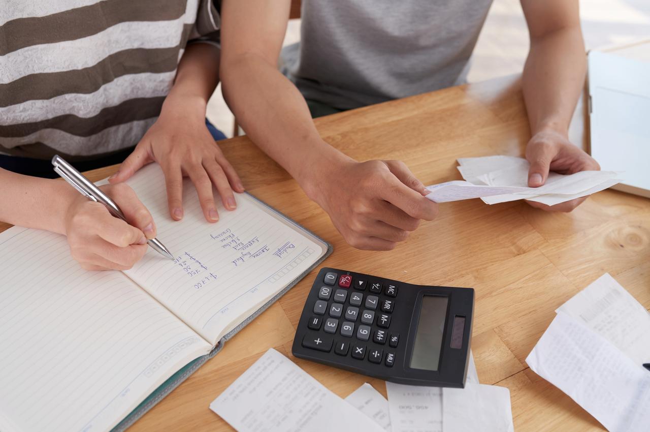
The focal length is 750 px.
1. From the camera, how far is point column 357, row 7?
Its depth is about 36.9 inches.
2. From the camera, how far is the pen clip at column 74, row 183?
Its depth is about 25.3 inches.
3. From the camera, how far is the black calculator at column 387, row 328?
Its depth is about 23.6 inches.
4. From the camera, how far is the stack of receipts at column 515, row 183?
Its depth is about 29.2 inches.
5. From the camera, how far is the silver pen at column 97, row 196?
Its depth is about 25.4 inches.
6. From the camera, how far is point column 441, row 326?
Its depth is about 23.6 inches.
